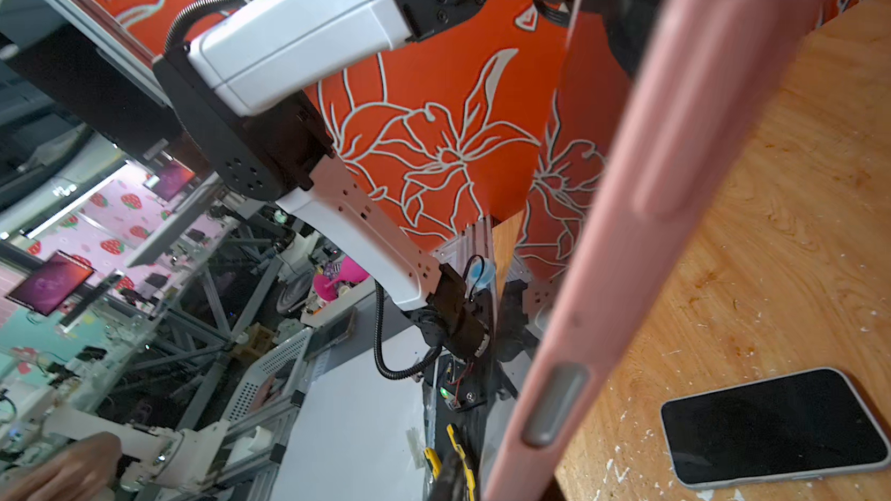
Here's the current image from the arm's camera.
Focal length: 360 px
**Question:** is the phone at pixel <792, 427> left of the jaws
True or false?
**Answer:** false

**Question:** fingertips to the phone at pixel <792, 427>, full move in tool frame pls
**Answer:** 249mm right / 160mm down / 144mm forward

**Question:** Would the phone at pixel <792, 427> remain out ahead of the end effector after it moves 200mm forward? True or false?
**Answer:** false

